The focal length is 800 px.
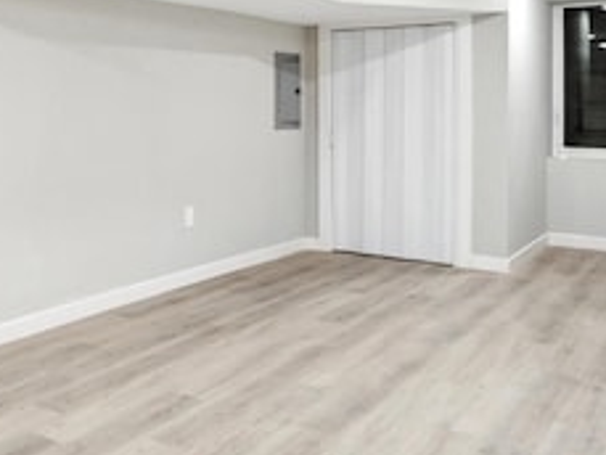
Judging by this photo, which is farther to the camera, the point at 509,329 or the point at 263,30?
the point at 263,30

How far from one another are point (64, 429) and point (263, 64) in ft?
11.6

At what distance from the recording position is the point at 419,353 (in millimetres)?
4168

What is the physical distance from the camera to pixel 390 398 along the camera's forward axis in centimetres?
355

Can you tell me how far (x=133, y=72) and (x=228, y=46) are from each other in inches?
41.4

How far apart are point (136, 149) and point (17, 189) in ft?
3.14

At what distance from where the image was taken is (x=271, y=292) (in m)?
5.28

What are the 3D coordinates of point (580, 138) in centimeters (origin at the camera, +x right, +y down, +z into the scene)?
(227, -78, 698)

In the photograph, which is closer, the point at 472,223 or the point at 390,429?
the point at 390,429

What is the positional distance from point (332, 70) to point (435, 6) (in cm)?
115

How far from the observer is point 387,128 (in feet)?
20.6

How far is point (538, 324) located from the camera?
4.76 metres

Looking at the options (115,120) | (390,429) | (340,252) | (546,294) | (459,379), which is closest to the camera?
(390,429)

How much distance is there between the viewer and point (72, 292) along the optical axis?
14.4ft

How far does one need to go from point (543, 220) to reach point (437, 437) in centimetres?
416

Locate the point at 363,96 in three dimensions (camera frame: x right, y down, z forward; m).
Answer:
(0.46, -1.05, 6.34)

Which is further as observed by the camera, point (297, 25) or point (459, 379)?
point (297, 25)

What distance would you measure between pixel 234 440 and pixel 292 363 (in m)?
0.90

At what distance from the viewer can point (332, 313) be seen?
483cm

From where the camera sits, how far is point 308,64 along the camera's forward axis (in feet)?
21.1

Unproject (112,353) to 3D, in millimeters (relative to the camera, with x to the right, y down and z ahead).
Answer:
(-942, 600, 3925)

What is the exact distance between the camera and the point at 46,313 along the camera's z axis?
166 inches

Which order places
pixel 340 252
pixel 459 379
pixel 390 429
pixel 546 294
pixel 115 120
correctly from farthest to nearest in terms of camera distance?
pixel 340 252
pixel 546 294
pixel 115 120
pixel 459 379
pixel 390 429
